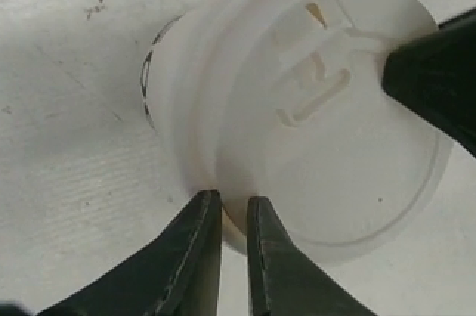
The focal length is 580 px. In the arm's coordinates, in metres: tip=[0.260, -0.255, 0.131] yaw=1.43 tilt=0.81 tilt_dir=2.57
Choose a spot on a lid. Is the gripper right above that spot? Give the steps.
Lid: pixel (300, 96)
Where the gripper would land: (232, 205)
Error right in the image ≈ 0.017 m
Error up in the image ≈ 0.028 m
Image right, in the arm's axes = (cos(yaw), sin(yaw)) = (cos(1.43), sin(1.43)) = (0.140, 0.990)
Image up, in the arm's axes = (-sin(yaw), cos(yaw)) = (-0.990, 0.140)
Move = error right · image right + error up · image up = 0.017 · (0.140, 0.990) + 0.028 · (-0.990, 0.140) = (-0.025, 0.021) m
Target = tip + move = (0.260, -0.255) + (-0.025, 0.021) = (0.235, -0.234) m
Length of the move = √((-0.025)² + 0.021²) = 0.033 m
Lined up (within 0.02 m)? 0.033 ≥ 0.02, so no
